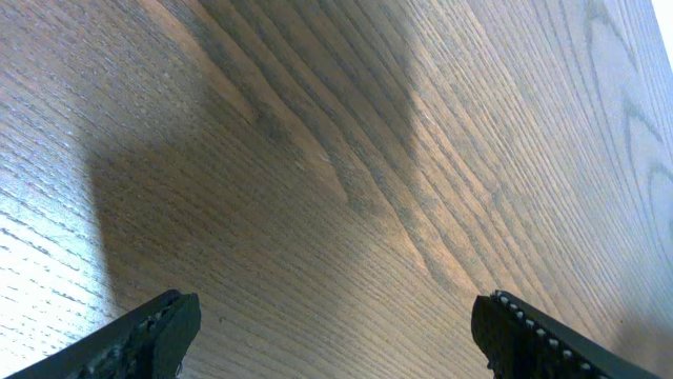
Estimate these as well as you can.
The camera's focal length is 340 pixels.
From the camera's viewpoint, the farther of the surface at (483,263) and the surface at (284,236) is the surface at (483,263).
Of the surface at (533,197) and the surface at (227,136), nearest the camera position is the surface at (227,136).
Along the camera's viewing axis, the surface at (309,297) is seventeen centimetres out.
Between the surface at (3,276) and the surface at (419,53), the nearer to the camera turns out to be the surface at (3,276).
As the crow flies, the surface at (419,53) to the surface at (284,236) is twelve centimetres.
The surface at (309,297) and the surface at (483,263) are thirteen centimetres apart.
